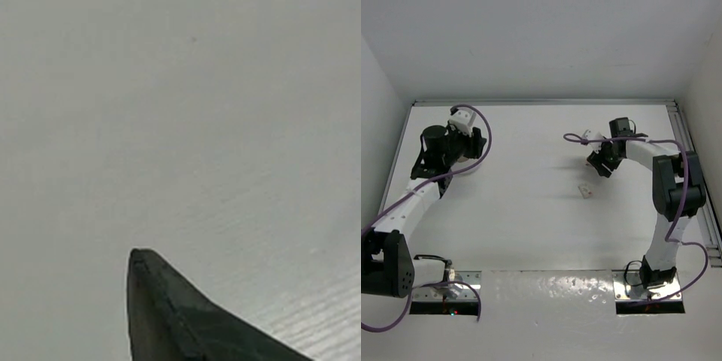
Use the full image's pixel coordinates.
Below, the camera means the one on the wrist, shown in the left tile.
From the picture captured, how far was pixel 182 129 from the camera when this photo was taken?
395mm

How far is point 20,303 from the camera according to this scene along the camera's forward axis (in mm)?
341

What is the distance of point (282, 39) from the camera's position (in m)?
0.429

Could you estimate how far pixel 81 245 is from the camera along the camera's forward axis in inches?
14.11

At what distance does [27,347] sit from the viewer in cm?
33.3

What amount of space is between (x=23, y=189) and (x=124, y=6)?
0.135 m

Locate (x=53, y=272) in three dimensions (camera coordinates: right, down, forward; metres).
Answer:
(-0.066, 0.047, 0.350)

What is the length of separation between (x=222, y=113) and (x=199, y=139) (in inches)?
0.87

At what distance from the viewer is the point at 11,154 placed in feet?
1.225

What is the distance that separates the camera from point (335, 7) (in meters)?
0.443

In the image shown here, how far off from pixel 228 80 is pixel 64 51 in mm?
97

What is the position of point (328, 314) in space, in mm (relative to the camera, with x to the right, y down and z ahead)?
(72, 67, 364)

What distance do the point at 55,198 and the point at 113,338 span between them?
0.081 m

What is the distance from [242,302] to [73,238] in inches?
3.62

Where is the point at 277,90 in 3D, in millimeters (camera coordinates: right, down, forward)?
(54, -52, 414)

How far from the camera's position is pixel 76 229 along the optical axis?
14.23 inches

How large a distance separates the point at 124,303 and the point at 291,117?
0.145 meters

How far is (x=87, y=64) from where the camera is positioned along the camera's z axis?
1.322 ft
